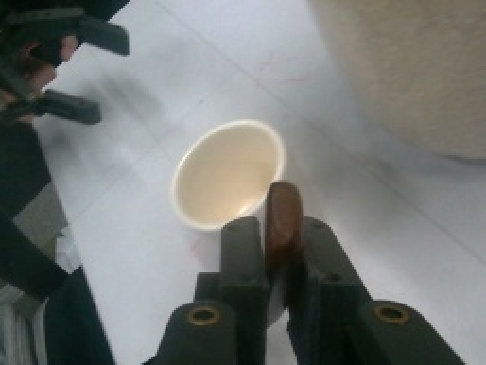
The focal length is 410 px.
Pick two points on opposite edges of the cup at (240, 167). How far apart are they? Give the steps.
True size ≈ 6.4 cm
Edges: (170, 203), (285, 145)
Apparent size = √((285 - 170)² + (203 - 145)²) = 129 px
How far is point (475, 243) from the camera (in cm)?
19.7
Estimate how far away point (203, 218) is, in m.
0.222
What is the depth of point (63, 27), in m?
0.326
